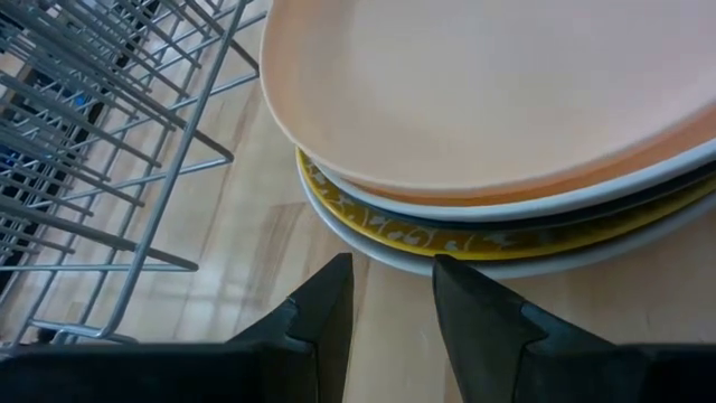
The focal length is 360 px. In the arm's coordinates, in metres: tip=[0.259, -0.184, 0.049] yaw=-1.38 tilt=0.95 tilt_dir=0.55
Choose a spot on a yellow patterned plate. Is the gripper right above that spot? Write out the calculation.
Yellow patterned plate: pixel (471, 245)
Going straight down, the gripper lands at: (447, 311)
Gap right in the picture ≈ 0.021 m
Gap up in the picture ≈ 0.009 m
Picture right, in the arm's axes = (cos(yaw), sin(yaw)) = (cos(-1.38), sin(-1.38)) = (0.190, -0.982)
Picture up, in the arm's axes = (-sin(yaw), cos(yaw)) = (0.982, 0.190)
Move = gap right * picture right + gap up * picture up = 0.021 * (0.190, -0.982) + 0.009 * (0.982, 0.190) = (0.013, -0.019) m
Target = tip + move = (0.259, -0.184) + (0.013, -0.019) = (0.272, -0.203) m
Distance to move = sqrt(0.013^2 + (-0.019)^2) = 0.023 m
Lined up (within 0.02 m)? 0.023 >= 0.02, so no
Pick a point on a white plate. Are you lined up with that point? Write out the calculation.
White plate: pixel (414, 263)
Going straight down, the gripper lands at: (447, 311)
Gap right in the picture ≈ -0.003 m
Gap up in the picture ≈ 0.012 m
Picture right, in the arm's axes = (cos(yaw), sin(yaw)) = (cos(-1.38), sin(-1.38)) = (0.190, -0.982)
Picture up, in the arm's axes = (-sin(yaw), cos(yaw)) = (0.982, 0.190)
Move = gap right * picture right + gap up * picture up = -0.003 * (0.190, -0.982) + 0.012 * (0.982, 0.190) = (0.011, 0.005) m
Target = tip + move = (0.259, -0.184) + (0.011, 0.005) = (0.270, -0.179) m
Distance to move = sqrt(0.011^2 + 0.005^2) = 0.012 m
Lined up (within 0.02 m)? 0.012 < 0.02, so yes
